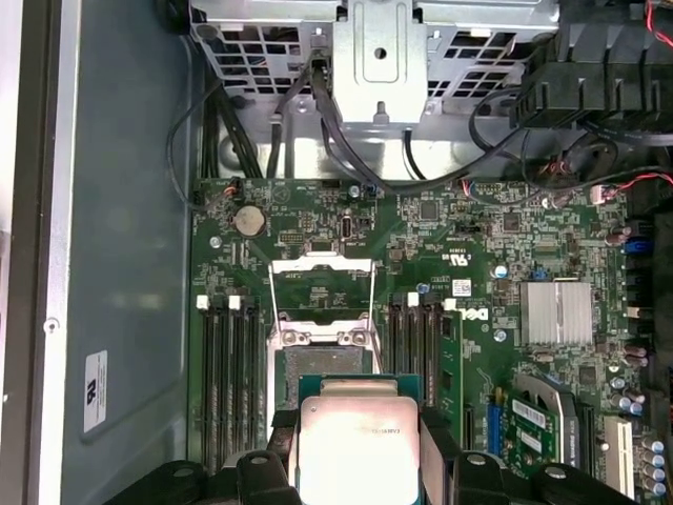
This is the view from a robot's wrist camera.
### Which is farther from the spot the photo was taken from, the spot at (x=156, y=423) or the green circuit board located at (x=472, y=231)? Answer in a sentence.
The green circuit board located at (x=472, y=231), it's more distant.

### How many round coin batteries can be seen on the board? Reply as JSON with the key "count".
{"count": 1}

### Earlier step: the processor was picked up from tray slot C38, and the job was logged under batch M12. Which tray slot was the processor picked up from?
Slot C38

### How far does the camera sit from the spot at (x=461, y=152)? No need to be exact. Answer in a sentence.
It's 306 mm away.

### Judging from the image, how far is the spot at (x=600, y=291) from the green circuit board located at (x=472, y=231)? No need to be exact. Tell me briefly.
101 mm

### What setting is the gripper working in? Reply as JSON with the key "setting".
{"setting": "inside an open computer chassis"}

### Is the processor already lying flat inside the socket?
No, it is still being held by the gripper.

